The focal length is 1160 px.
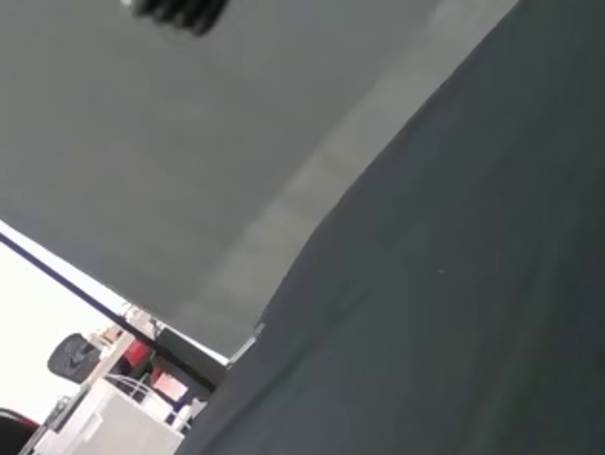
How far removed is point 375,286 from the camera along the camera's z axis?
541 mm

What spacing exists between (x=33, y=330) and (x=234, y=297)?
189.90 inches

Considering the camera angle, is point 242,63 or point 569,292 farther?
point 242,63

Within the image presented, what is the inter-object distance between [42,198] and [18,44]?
1.285 feet

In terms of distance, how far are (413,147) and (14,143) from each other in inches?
55.81

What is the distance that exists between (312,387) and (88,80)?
4.802 feet

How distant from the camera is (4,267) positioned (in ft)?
23.196

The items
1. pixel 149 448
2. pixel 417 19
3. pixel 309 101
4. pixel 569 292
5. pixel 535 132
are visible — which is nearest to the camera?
pixel 569 292

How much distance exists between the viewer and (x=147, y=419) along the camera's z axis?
9.358 ft

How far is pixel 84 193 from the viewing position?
214.5cm

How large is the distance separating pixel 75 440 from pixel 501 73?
225.9 centimetres

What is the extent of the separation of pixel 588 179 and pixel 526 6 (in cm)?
41.9

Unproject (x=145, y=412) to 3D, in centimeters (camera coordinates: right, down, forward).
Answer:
(-39.0, 45.9, 286.8)

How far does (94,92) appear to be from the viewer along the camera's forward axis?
1.917m

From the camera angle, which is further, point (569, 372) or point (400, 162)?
point (400, 162)

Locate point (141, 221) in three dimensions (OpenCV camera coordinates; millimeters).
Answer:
(-302, -10, 2194)

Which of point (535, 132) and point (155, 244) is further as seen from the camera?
point (155, 244)

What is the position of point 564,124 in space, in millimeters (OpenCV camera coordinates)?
(95, -37, 426)

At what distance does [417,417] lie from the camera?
333mm

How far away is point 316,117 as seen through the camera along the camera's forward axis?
188.0cm

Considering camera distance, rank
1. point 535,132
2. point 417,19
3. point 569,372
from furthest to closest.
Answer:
point 417,19
point 535,132
point 569,372

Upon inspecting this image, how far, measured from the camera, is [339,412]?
431mm

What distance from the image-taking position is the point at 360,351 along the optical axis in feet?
1.544
